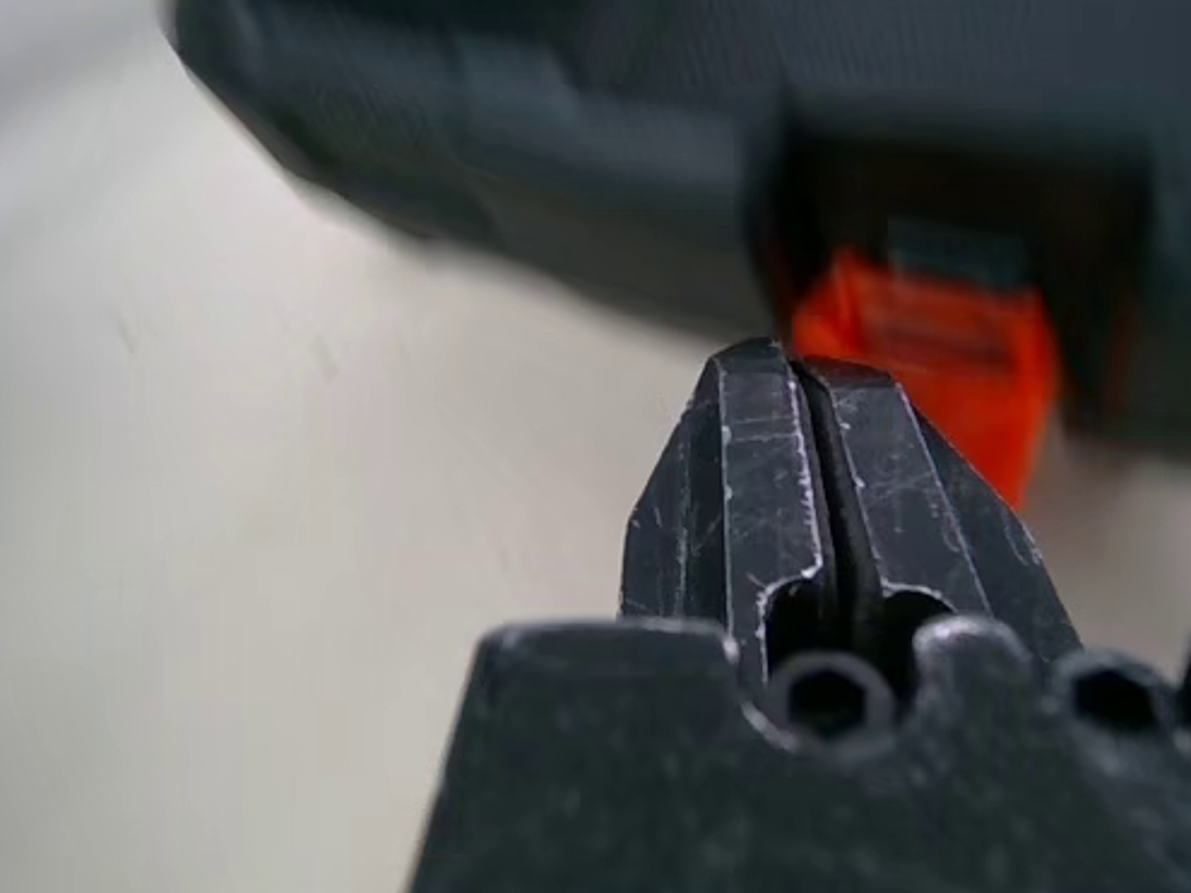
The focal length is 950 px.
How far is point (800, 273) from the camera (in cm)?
10.6
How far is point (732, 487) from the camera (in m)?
0.072
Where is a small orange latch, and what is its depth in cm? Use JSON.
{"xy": [970, 352], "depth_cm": 10.3}
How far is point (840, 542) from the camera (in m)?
0.069
